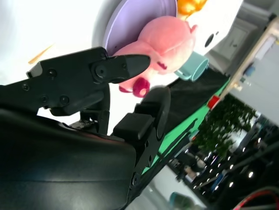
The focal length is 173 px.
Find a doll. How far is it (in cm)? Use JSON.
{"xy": [168, 39], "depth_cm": 29.8}
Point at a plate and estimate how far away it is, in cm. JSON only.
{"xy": [135, 18], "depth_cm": 31.7}
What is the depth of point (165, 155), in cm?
122.3
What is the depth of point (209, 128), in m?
3.965
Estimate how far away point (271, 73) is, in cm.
191.4
